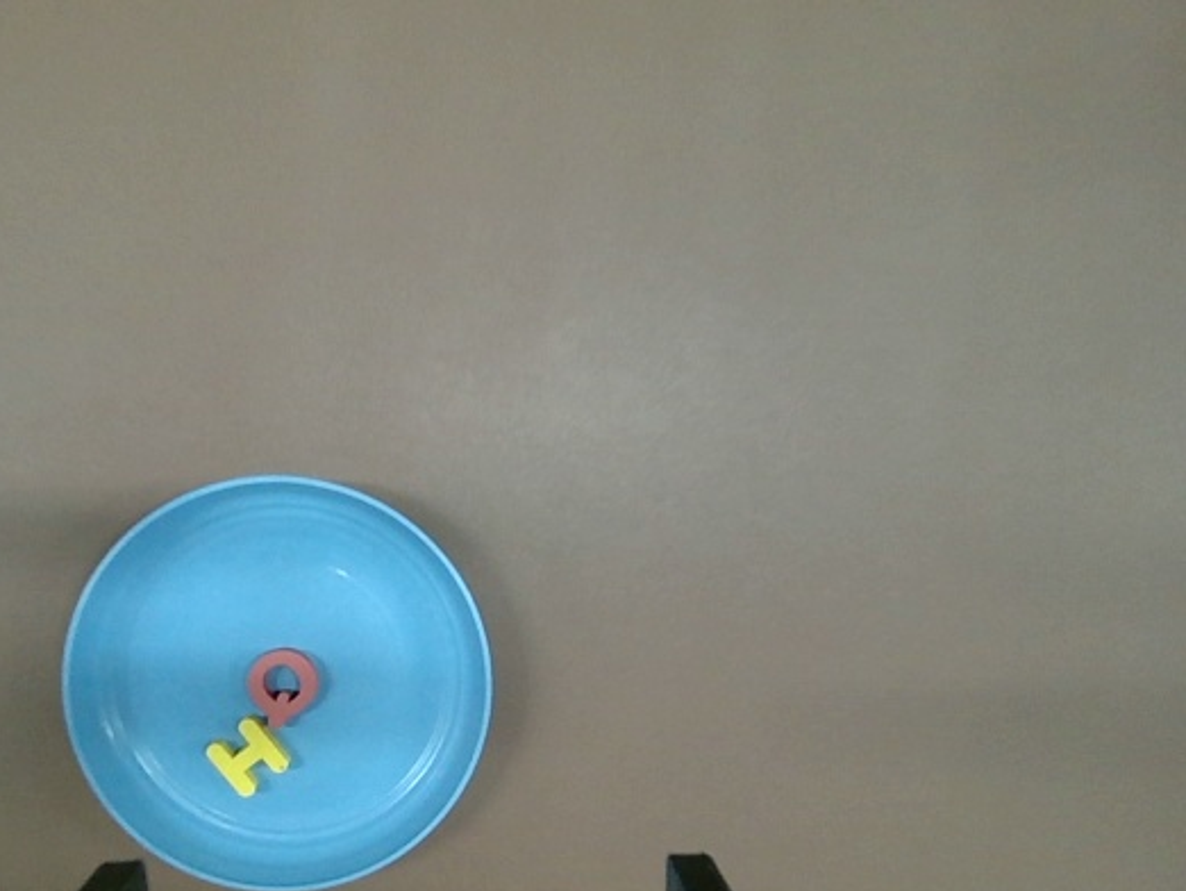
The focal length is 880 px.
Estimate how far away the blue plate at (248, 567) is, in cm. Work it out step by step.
True span ≈ 19.7 cm
Edges: (64, 684), (489, 684)
Span in the image = 489 − 64 = 425 px
Depth = focal length × true span / span in the image = 880 × 19.7 / 425 = 40.8 cm
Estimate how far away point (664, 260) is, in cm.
42.0
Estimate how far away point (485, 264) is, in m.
0.417
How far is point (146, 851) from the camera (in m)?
0.438
